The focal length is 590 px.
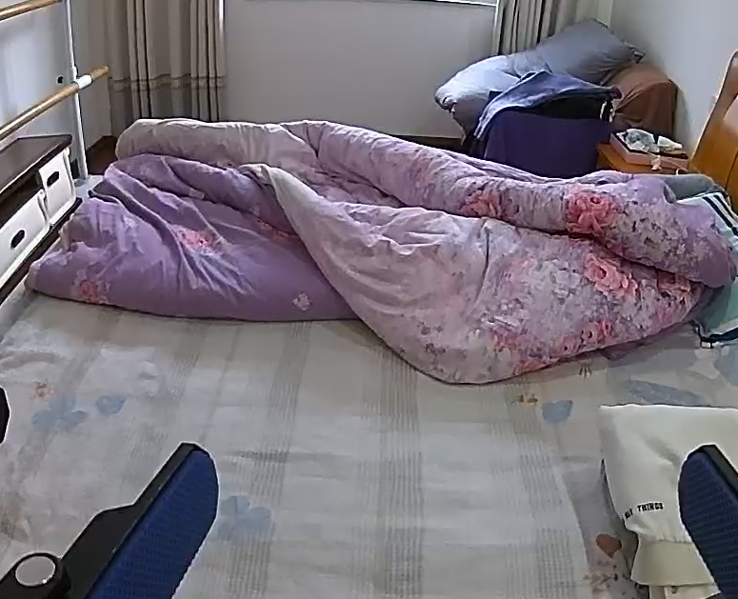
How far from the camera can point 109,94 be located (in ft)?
11.155

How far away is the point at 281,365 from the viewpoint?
115.5cm

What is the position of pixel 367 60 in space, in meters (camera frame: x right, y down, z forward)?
(-0.037, -1.454, 3.357)

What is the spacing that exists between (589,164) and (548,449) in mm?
1848

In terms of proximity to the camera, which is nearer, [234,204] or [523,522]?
[523,522]

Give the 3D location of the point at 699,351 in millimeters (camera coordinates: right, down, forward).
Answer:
(780, 129, 1224)

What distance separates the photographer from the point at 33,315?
120.3cm

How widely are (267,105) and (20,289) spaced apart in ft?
8.250

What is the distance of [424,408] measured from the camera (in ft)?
3.545

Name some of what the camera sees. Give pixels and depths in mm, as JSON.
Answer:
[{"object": "pale floral-print bed sheet", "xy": [387, 524], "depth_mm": 858}]

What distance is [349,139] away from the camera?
5.663ft

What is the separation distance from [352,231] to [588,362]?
0.595 meters

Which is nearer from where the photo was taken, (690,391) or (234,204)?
(690,391)

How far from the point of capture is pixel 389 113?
137.79 inches

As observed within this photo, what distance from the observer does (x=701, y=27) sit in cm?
211.4

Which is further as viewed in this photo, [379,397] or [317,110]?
[317,110]

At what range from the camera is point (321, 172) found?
1.730 meters

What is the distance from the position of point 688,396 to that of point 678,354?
0.478 feet
